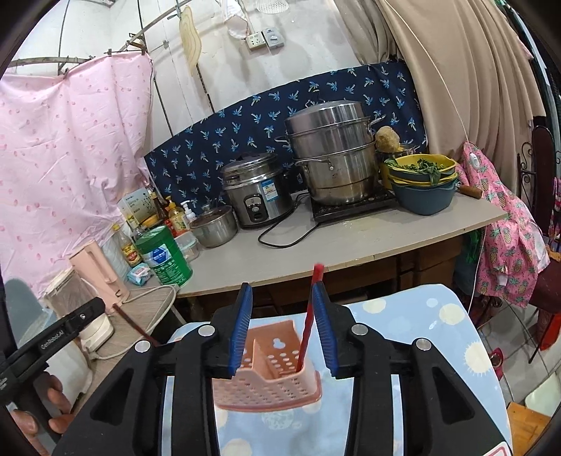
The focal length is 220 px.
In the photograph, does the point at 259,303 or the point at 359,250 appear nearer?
the point at 359,250

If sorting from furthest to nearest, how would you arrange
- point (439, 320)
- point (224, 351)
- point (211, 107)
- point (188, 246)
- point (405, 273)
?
1. point (211, 107)
2. point (188, 246)
3. point (405, 273)
4. point (439, 320)
5. point (224, 351)

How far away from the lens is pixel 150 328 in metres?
0.425

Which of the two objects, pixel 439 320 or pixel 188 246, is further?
pixel 188 246

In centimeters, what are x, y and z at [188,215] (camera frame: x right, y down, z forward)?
(-47.1, -10.1, 102.8)

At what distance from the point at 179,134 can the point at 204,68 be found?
40.4cm

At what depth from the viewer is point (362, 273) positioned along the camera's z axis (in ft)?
2.091

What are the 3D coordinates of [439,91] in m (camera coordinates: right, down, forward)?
(0.677, -0.618, 0.587)

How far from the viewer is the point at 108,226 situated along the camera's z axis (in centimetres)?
75.5

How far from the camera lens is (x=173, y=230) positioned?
95.9 centimetres

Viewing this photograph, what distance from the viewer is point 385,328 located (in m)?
0.334

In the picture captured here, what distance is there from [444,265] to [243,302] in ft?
2.630

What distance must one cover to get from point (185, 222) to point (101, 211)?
0.431 m

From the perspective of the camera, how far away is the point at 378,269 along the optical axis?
2.078 ft

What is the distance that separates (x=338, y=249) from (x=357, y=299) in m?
0.243

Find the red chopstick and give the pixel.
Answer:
[310, 316]

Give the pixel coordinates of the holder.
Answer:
[270, 375]

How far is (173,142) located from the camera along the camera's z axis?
95.9 centimetres

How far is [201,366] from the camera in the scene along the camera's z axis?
0.189 feet
